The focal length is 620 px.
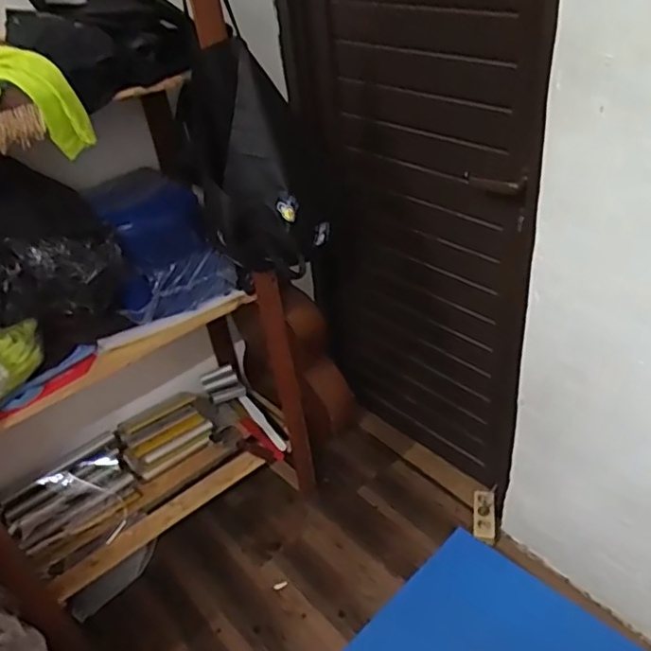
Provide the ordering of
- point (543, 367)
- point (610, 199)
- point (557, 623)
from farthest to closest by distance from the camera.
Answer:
point (543, 367) > point (610, 199) > point (557, 623)

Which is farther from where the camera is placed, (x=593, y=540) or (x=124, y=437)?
(x=124, y=437)

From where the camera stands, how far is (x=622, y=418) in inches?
53.21

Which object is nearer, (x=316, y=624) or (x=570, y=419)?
(x=570, y=419)

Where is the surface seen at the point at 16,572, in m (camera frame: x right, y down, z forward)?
(-0.705, 0.564, 1.418)

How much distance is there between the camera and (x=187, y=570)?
69.94 inches

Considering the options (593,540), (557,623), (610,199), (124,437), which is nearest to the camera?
(557,623)

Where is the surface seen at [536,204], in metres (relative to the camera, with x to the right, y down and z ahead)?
(0.404, -0.232, 1.193)

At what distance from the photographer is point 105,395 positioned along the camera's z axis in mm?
1767

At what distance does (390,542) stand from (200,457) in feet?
2.061

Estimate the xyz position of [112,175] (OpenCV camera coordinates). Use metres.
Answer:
(-0.488, -0.343, 1.420)

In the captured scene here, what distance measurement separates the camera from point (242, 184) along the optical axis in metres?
1.193

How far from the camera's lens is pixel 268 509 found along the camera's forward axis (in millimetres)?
1942

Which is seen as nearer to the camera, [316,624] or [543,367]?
[543,367]

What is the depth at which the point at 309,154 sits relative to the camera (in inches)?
54.43

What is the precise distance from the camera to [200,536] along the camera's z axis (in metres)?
1.831

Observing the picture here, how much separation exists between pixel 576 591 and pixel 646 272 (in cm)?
94.8

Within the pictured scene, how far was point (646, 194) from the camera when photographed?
1.040 metres

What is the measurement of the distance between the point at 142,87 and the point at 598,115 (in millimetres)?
787

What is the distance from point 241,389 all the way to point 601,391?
1026mm

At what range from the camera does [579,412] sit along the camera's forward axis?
142.1 cm

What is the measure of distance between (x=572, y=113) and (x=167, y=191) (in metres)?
0.807

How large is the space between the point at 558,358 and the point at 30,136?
112.5 centimetres
